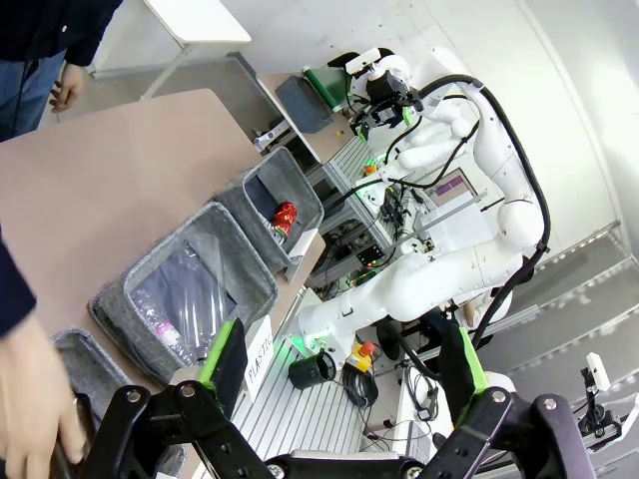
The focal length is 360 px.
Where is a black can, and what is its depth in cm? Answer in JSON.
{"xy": [316, 369], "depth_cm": 89.3}
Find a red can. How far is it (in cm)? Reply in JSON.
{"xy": [285, 219], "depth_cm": 86.5}
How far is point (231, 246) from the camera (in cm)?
67.2
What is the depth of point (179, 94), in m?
0.852
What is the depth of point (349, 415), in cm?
102.4
